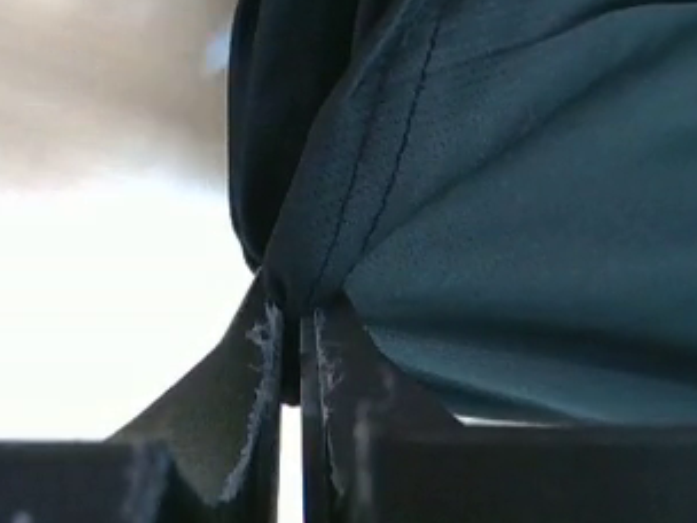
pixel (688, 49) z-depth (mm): 200
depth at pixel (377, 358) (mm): 107
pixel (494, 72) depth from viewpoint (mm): 182
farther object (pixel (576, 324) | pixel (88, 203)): pixel (576, 324)
